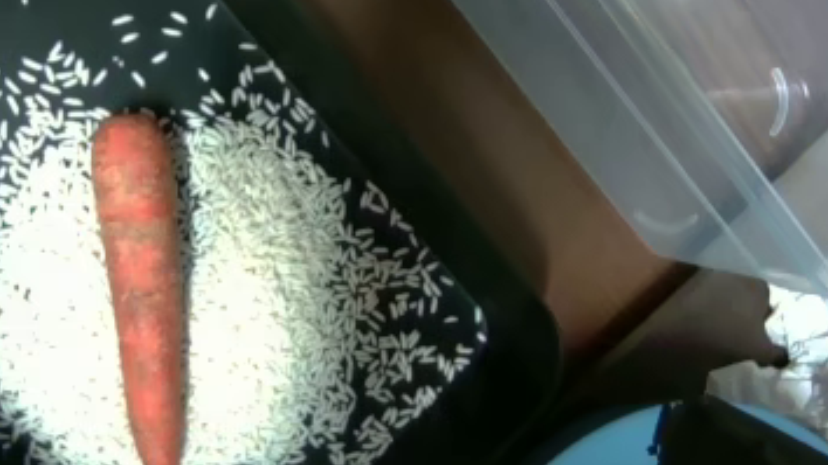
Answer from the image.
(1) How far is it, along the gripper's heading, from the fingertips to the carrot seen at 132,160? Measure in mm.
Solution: 158 millimeters
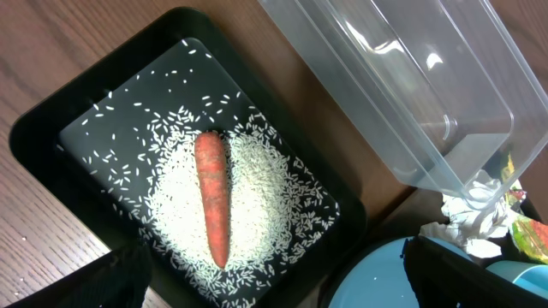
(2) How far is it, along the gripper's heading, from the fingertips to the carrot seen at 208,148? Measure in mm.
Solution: 158 millimeters
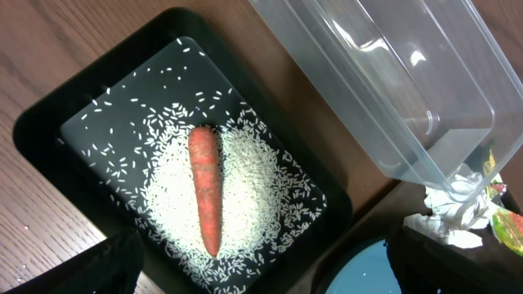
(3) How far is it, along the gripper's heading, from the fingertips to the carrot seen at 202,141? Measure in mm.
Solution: 159 millimeters
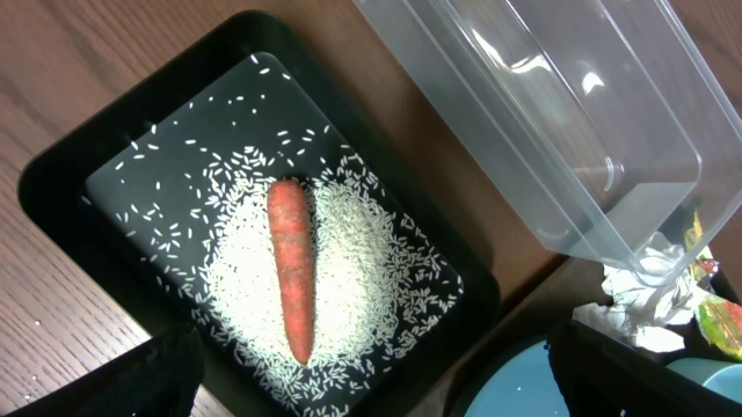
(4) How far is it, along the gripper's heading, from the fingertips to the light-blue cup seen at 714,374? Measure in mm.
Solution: 148 millimeters
